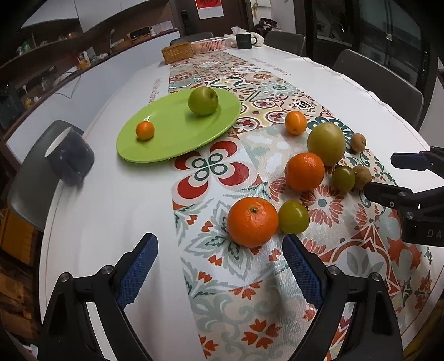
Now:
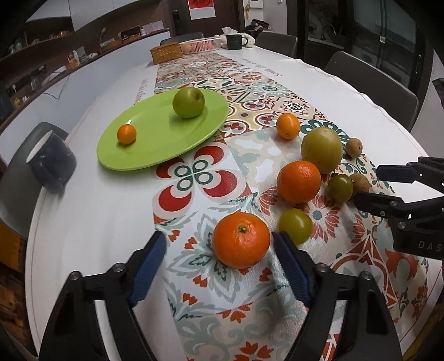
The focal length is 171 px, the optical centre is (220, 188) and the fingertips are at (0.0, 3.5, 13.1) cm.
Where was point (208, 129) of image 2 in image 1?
[222, 125]
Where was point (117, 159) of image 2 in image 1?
[137, 153]
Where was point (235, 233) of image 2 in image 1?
[247, 212]
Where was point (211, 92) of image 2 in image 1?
[224, 91]
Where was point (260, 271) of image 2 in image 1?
[270, 251]
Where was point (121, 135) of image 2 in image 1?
[139, 131]
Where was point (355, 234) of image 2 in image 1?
[358, 222]
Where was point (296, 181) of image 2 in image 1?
[302, 171]
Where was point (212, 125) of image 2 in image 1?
[226, 121]
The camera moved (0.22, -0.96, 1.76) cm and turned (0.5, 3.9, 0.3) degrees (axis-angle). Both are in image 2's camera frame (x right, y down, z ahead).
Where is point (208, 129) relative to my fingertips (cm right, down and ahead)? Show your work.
Same point in image 1: (222, 125)
Lens distortion: small
Corrected for the turn = (222, 125) rotated by (-0.5, -3.9, -0.3) degrees = (210, 127)
Parallax in x = 210 − 208 = 2 px, too small to triangulate
Depth by eye ≈ 20.0 cm
Right of the camera ≈ -1.4 cm
Down from the camera ≈ -7.3 cm
Offset = (right, down, depth) − fingertips = (-1.4, -7.3, 20.0) − (0.0, 3.5, 13.1) = (-1.4, -10.8, 6.9) cm
Between the fingers? no
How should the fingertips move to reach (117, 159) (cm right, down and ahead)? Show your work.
Same point in image 1: (137, 153)
Lens distortion: too large to triangulate
Depth by eye ≈ 19.3 cm
Right of the camera ≈ -13.4 cm
Down from the camera ≈ -3.8 cm
Offset = (right, down, depth) − fingertips = (-13.4, -3.8, 19.3) − (0.0, 3.5, 13.1) = (-13.4, -7.3, 6.2) cm
Between the fingers? no
